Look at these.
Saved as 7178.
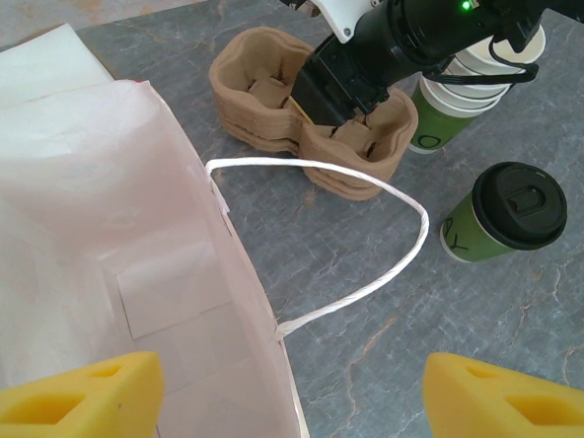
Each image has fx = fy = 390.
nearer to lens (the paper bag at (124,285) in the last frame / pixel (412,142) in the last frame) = the paper bag at (124,285) in the last frame
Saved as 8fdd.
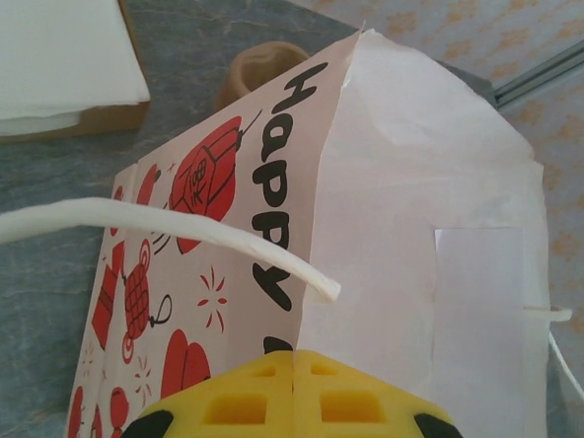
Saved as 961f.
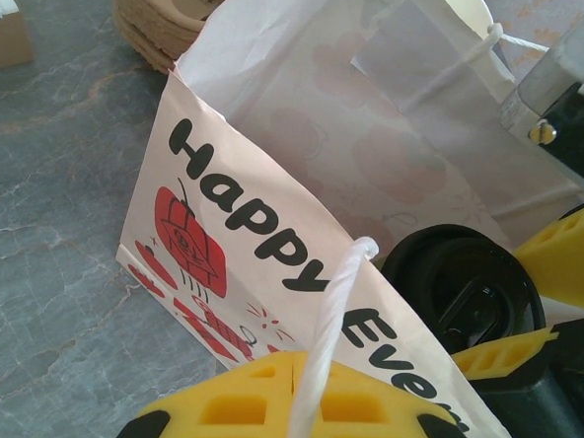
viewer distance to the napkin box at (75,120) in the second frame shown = 34.2 cm
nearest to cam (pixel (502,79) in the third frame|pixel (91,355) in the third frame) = pixel (502,79) in the third frame
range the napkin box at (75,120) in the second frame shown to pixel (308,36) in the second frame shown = 36.6 cm
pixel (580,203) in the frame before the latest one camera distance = 71.4 cm
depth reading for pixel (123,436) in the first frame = 7.3 cm
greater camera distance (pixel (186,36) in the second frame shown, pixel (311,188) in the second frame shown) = pixel (186,36) in the second frame shown
